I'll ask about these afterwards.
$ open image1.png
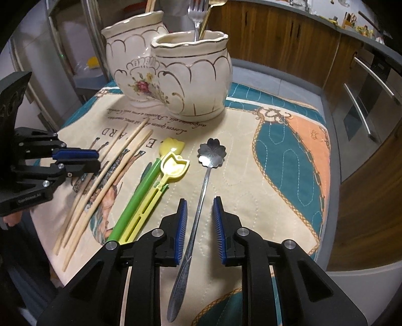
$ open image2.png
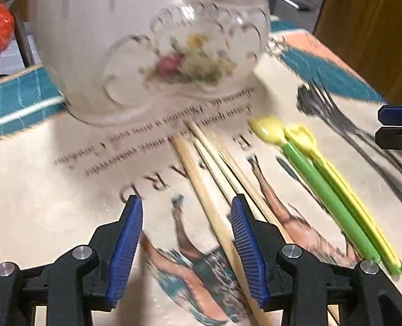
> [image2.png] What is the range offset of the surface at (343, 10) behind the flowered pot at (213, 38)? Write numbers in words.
Seventeen inches
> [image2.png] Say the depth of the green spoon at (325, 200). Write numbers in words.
Six inches
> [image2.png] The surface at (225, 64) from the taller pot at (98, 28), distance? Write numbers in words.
Four inches
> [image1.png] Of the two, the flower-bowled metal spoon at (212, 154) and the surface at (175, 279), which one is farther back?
The flower-bowled metal spoon at (212, 154)
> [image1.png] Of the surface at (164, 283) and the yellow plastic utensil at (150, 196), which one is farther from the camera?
The yellow plastic utensil at (150, 196)
